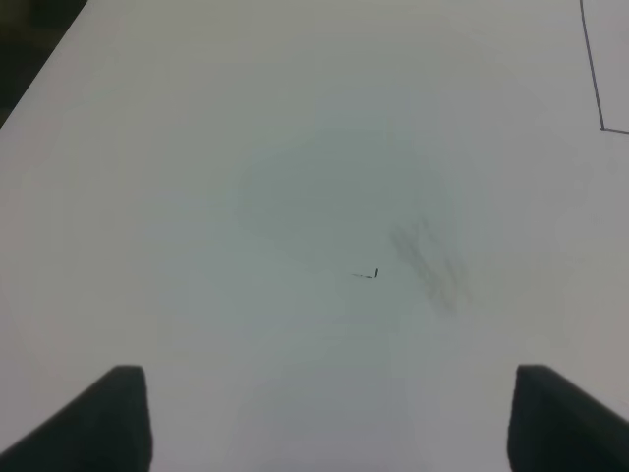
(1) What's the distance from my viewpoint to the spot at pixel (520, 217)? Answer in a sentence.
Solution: From where the picture was taken, the spot at pixel (520, 217) is about 44.5 cm away.
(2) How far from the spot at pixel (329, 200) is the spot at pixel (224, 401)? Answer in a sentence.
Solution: A straight line from the spot at pixel (224, 401) to the spot at pixel (329, 200) would be 16.6 cm long.
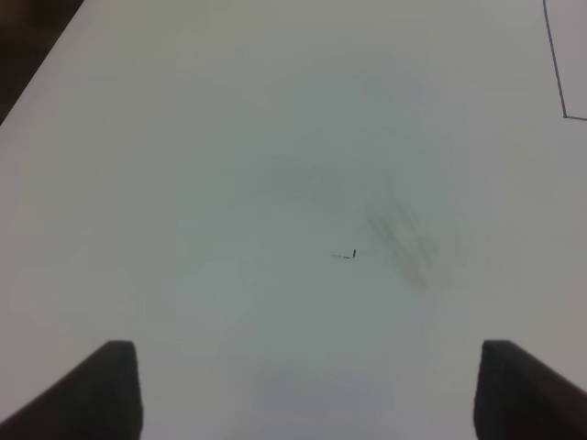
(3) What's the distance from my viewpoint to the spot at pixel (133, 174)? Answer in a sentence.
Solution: From where the picture was taken, the spot at pixel (133, 174) is about 44.3 cm away.
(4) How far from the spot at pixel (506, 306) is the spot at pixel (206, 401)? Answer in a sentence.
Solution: A straight line from the spot at pixel (206, 401) to the spot at pixel (506, 306) would be 21.4 cm long.
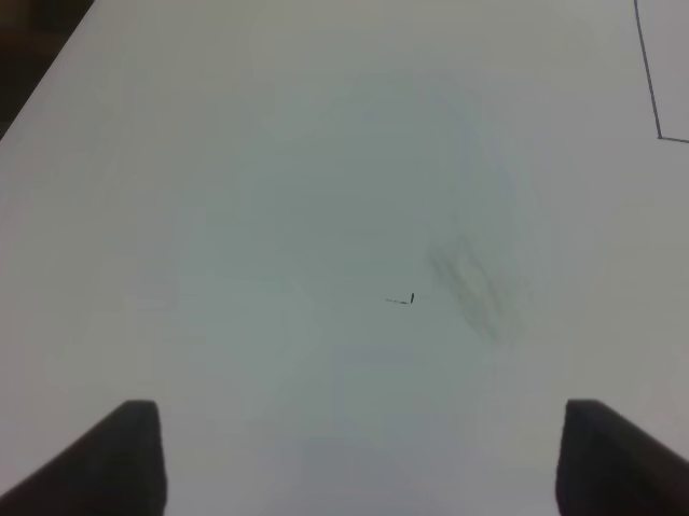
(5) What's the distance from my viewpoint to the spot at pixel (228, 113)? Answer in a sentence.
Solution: From where the picture was taken, the spot at pixel (228, 113) is about 49.2 cm away.
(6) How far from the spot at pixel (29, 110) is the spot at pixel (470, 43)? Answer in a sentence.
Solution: A straight line from the spot at pixel (470, 43) to the spot at pixel (29, 110) would be 35.0 cm long.
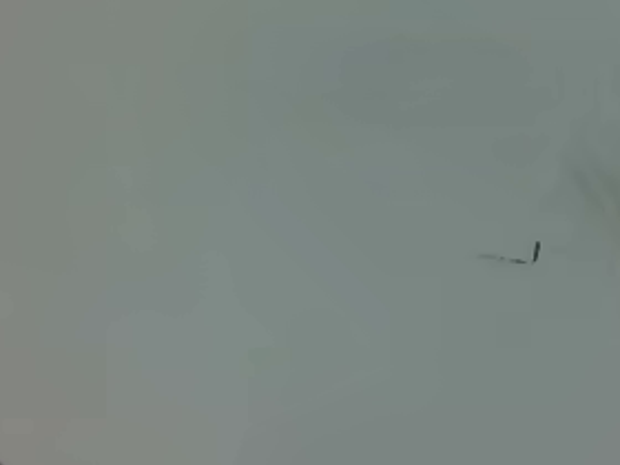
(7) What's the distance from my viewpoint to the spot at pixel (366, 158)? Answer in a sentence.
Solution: From where the picture was taken, the spot at pixel (366, 158) is about 42.7 cm away.
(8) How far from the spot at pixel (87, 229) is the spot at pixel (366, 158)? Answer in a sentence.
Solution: A straight line from the spot at pixel (366, 158) to the spot at pixel (87, 229) would be 8.9 cm long.
